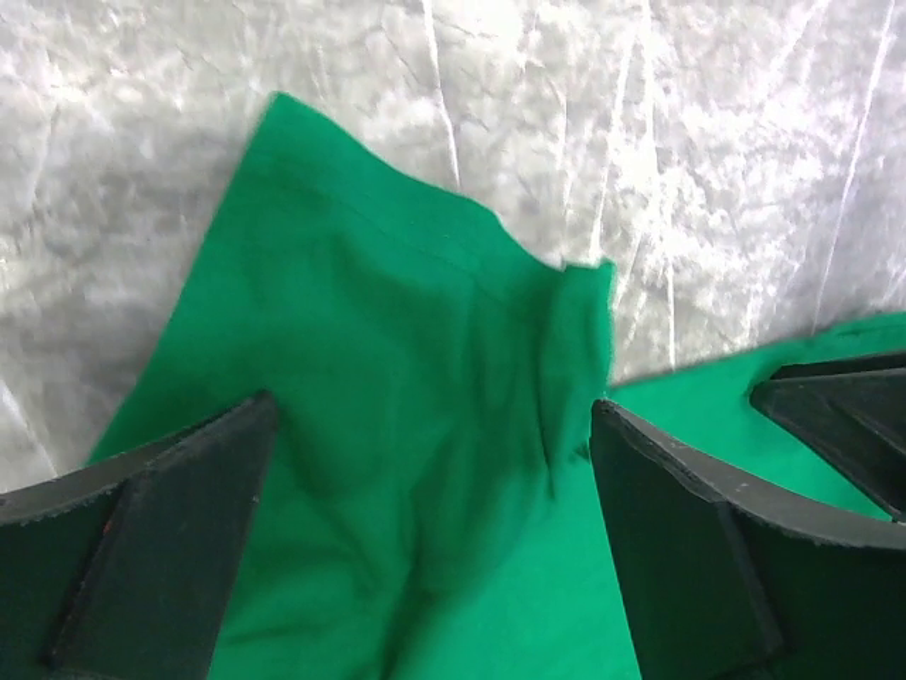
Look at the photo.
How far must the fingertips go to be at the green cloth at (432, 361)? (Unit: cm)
2.6
